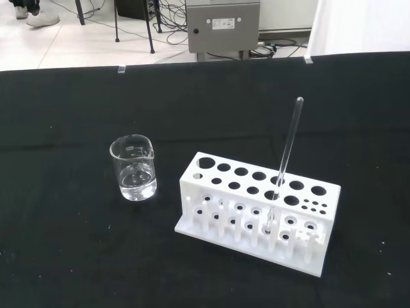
Along the optical axis, what's the offset from the rod at (x=285, y=160) to pixel (x=108, y=20)? (in m) -> 2.66 metres
Along the optical axis, what's the offset from pixel (x=173, y=77) to pixel (x=255, y=44)? (in m) -> 1.50 metres
Along the optical axis, what's the offset from pixel (x=12, y=95) to pixel (x=19, y=20)? (in m) -> 2.26 metres
I want to know how far pixel (x=380, y=90) is from the camera. (in m) -> 0.93 metres
Distance of the rod at (x=285, y=160) relative to pixel (x=380, y=90)? (in m) -> 0.54 metres
How distant is pixel (x=19, y=20) from pixel (x=108, y=20)? (in m) -> 0.74 metres
Give me the range from the camera to pixel (x=29, y=55). (in m) -> 2.74 metres
